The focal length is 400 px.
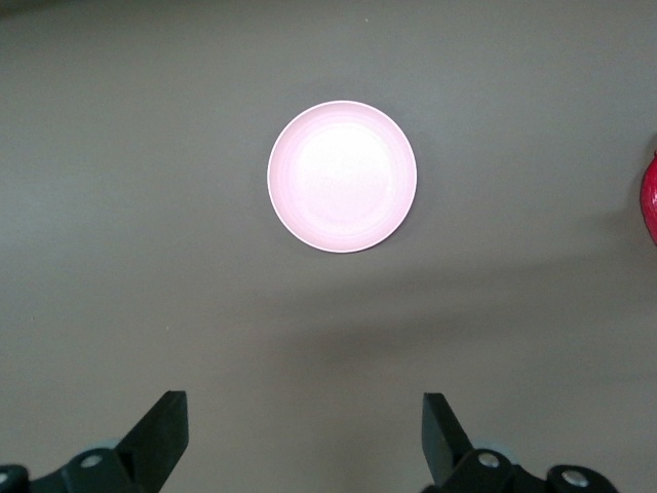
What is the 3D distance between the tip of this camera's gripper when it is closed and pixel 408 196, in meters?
0.40

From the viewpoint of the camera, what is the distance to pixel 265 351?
0.59m

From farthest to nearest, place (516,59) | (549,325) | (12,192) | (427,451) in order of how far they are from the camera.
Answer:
(12,192) → (549,325) → (516,59) → (427,451)

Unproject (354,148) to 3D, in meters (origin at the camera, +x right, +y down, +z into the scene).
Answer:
(0.031, -0.137, 0.531)

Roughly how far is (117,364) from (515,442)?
609 millimetres

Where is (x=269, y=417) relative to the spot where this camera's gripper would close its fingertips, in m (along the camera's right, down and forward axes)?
(-0.084, 0.190, 0.437)

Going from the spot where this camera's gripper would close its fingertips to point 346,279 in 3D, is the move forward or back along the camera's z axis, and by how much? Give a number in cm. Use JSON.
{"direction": "forward", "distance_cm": 40.0}

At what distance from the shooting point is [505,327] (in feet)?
1.81

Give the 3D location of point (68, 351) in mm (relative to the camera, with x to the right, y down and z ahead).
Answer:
(-414, 158, 619)

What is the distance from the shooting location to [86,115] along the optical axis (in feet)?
1.86

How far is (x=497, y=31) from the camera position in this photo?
50.5 centimetres

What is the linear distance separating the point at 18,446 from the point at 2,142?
1.593 ft

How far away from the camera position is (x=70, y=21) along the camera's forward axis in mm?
553

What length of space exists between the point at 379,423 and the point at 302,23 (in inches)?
22.53

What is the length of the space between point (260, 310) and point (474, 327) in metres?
0.31

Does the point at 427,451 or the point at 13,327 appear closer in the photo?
the point at 427,451

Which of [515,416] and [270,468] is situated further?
[270,468]

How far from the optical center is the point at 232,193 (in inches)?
22.16

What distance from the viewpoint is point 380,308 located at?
0.56 meters

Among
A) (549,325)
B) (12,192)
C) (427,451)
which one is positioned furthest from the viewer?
(12,192)

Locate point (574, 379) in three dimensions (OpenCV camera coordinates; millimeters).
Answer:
(339, 180, 551)

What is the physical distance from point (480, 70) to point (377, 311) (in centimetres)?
35.0

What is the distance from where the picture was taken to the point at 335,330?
0.57 metres

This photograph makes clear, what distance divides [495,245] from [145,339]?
0.53 metres

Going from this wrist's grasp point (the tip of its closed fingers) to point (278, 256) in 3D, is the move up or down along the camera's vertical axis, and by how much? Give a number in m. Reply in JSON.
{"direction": "up", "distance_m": 0.055}

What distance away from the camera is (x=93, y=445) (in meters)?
0.63

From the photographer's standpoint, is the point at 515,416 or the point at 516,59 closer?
the point at 516,59
